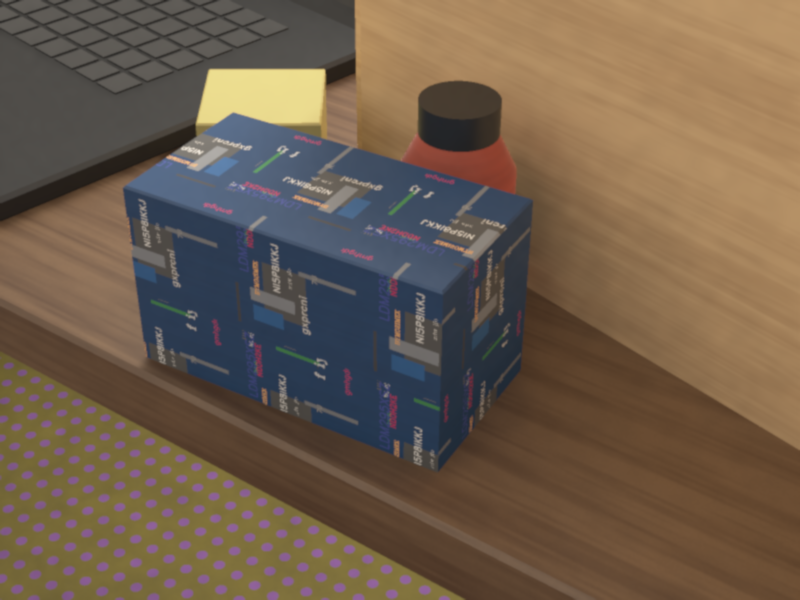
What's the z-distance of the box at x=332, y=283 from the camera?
425 mm
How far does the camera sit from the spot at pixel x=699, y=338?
473 mm
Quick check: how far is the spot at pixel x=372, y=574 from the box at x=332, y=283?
1141 mm
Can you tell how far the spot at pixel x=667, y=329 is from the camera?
484 mm
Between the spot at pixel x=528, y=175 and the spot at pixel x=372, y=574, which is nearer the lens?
The spot at pixel x=528, y=175
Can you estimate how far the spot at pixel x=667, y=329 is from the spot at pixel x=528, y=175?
80 mm
